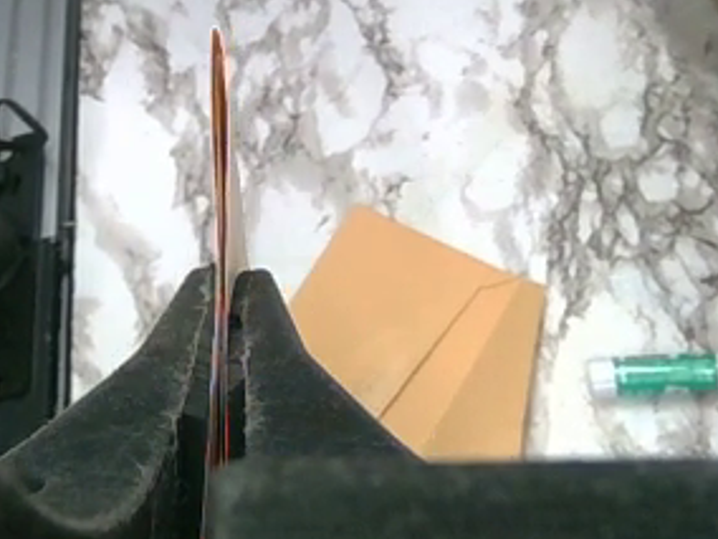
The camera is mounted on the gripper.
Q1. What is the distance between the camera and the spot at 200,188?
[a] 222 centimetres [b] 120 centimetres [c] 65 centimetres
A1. [c] 65 centimetres

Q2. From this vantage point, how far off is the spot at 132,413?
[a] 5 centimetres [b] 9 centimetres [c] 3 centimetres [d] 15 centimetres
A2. [b] 9 centimetres

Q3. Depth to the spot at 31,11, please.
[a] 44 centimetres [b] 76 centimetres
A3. [b] 76 centimetres

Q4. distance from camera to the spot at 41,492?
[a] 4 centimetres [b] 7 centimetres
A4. [b] 7 centimetres

